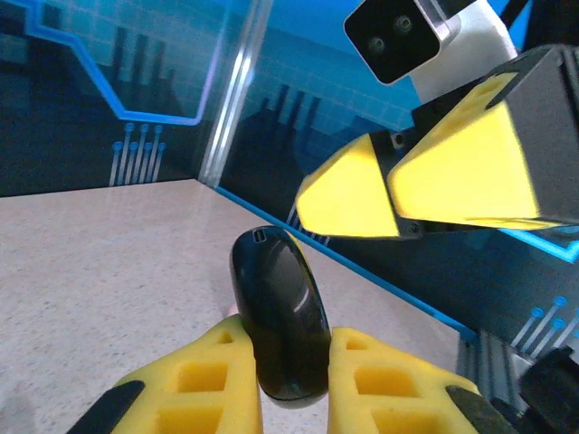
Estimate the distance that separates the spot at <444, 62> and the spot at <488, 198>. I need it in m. Around 0.10 m, point to point.
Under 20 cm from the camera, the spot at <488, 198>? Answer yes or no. yes
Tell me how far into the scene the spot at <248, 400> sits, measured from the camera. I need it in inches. Its depth is about 2 in.
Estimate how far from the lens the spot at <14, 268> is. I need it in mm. Approximately 421 mm.
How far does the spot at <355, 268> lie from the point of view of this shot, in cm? That's 79 cm.
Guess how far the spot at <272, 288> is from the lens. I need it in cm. Looks like 8 cm.
